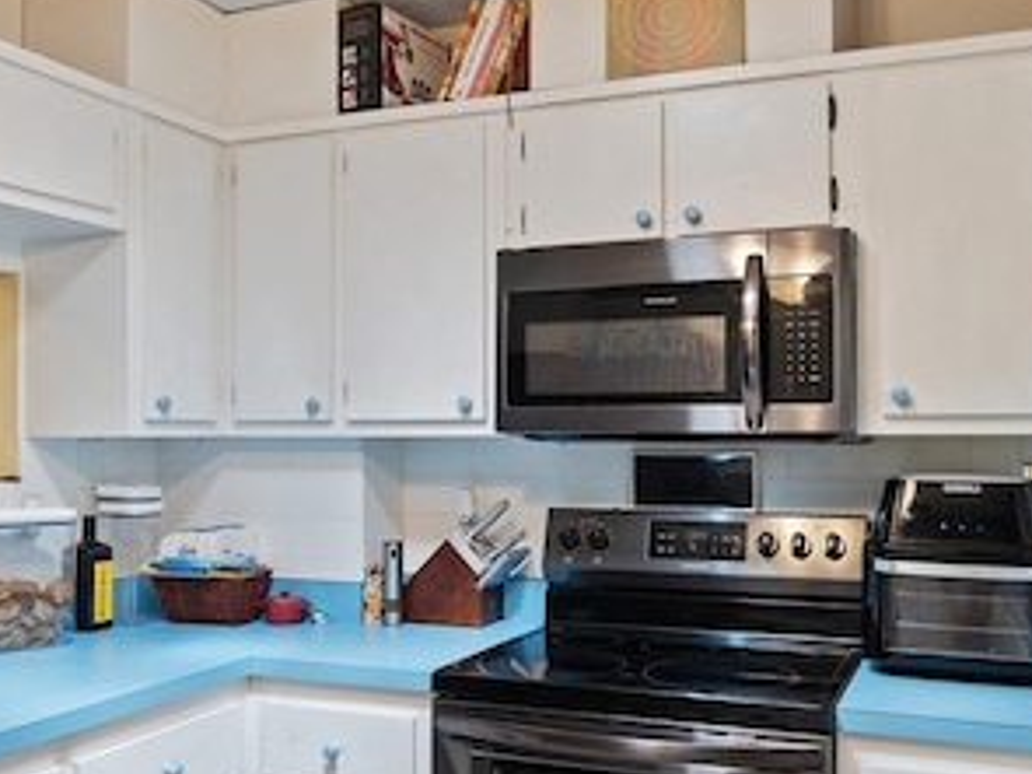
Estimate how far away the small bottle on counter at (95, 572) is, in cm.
263.1
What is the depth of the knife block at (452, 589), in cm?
268.2
